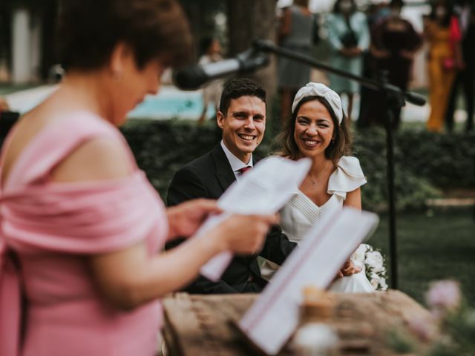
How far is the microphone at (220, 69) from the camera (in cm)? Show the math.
Edges: (174, 83), (267, 55)
Real size across the line of sight ≈ 28.1 cm
Size in pixels = √((267 - 174)² + (83 - 55)²) = 97 px
Focal length ≈ 870 px
Distance = focal length × real size / size in pixels = 870 × 28.1 / 97 = 252.0 cm
